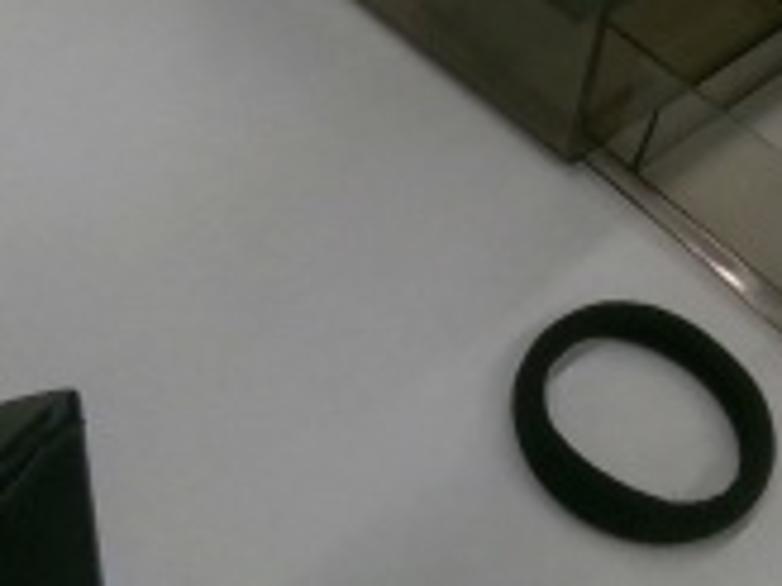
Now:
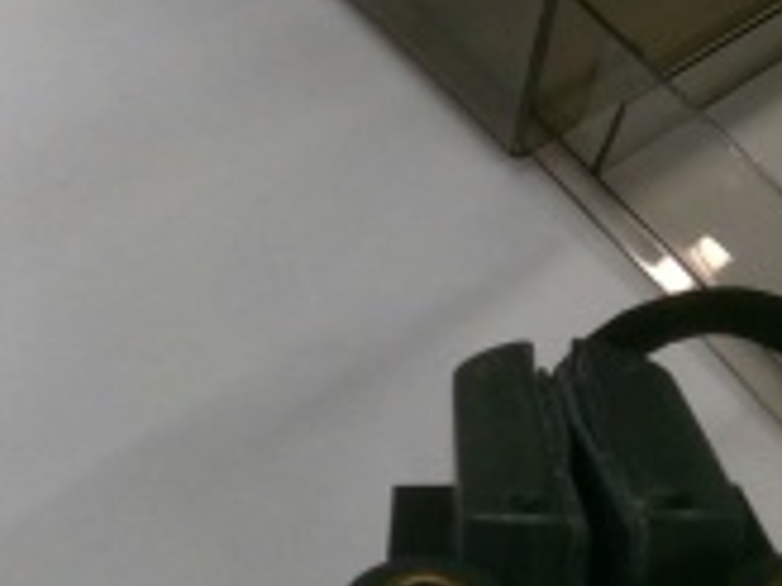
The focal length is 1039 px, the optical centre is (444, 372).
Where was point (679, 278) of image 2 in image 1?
[711, 246]
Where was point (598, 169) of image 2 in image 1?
[637, 166]
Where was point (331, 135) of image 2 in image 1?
[419, 154]
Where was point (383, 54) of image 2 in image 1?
[452, 92]
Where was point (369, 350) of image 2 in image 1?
[470, 311]
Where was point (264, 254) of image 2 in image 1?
[378, 245]
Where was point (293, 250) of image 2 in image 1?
[400, 240]
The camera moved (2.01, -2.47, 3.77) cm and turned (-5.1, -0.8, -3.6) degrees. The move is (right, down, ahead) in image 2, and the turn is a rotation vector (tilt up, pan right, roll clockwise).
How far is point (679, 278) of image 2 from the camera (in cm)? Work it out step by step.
Match in image 1: (711, 246)
Lens distortion: small
With the camera's turn undone = (711, 246) rotated by (5.1, 0.8, 3.6) degrees = (741, 168)
Parallax in y = 168 - 278 = -110 px
Pixels from centre = 168 - 372 = -204 px
Depth = (focal length * move down - pixels from centre * move ahead) / parallax = (1039 * (-2.47) - (-204) * 3.77) / (-110) = (-2566.33 - (-769.08)) / (-110) = -1797.25 / (-110) = 16.3 cm
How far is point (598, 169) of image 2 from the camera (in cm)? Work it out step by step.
Match in image 1: (637, 166)
Lens distortion: small
With the camera's turn undone = (637, 166) rotated by (5.1, 0.8, 3.6) degrees = (672, 81)
Parallax in y = 81 - 169 = -88 px
Pixels from centre = 81 - 372 = -291 px
Depth = (focal length * move down - pixels from centre * move ahead) / parallax = (1039 * (-2.47) - (-291) * 3.77) / (-88) = (-2566.33 - (-1097.07)) / (-88) = -1469.26 / (-88) = 16.7 cm
